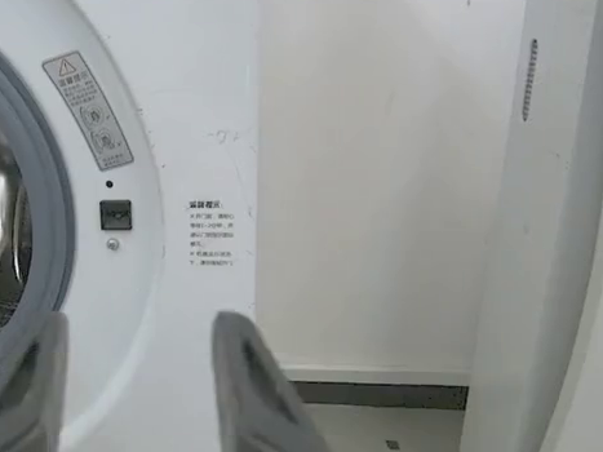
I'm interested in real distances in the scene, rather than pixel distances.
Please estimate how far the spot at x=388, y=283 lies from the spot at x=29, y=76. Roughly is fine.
Roughly 69 cm.
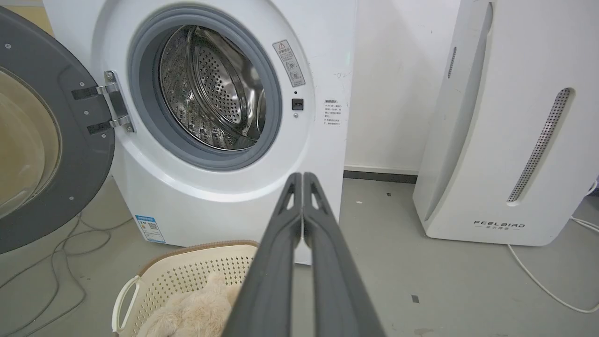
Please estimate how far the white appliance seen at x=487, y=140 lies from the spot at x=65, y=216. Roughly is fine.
Roughly 98 cm.
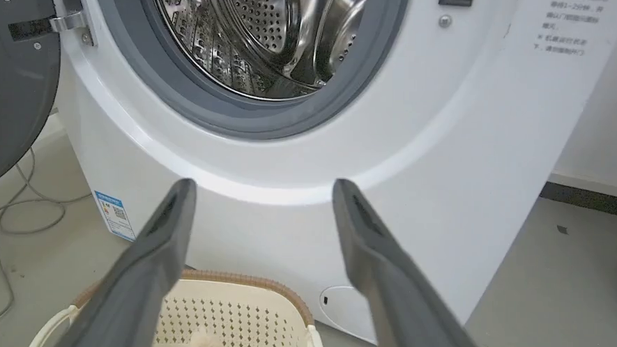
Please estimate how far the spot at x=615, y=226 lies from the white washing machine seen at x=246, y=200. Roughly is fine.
Roughly 80 cm.
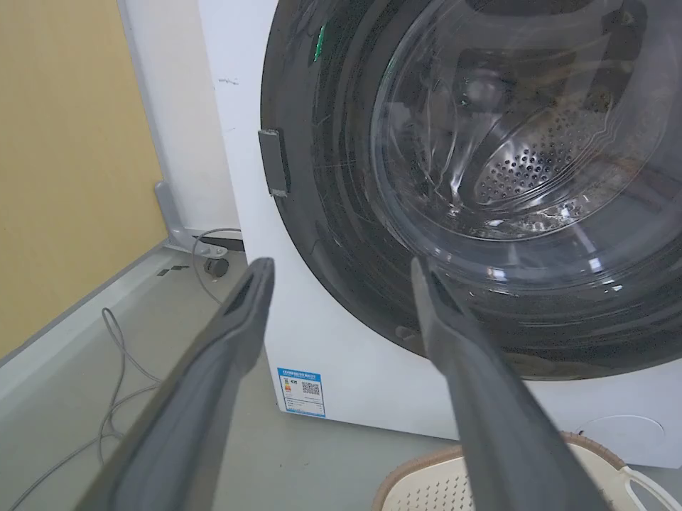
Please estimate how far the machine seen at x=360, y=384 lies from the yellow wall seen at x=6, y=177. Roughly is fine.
Roughly 75 cm.
